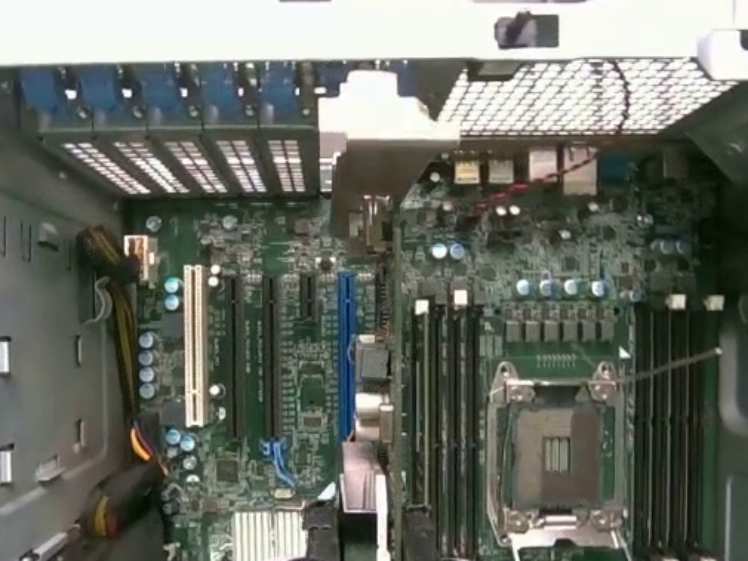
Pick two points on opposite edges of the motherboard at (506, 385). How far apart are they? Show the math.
Actual size ≈ 31.8 cm
Endpoints: (139, 376), (716, 391)
Size in pixels = √((716 − 139)² + (391 − 376)²) = 577 px
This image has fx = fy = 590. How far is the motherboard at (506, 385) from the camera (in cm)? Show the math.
Distance = focal length × actual size / size in pixels = 590 × 31.8 / 577 = 32.5 cm
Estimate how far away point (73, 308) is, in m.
0.259
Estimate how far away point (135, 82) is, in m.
0.203
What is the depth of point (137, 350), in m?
0.317
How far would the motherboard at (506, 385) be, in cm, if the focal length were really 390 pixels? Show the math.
Distance = focal length × actual size / size in pixels = 390 × 31.8 / 577 = 21.5 cm
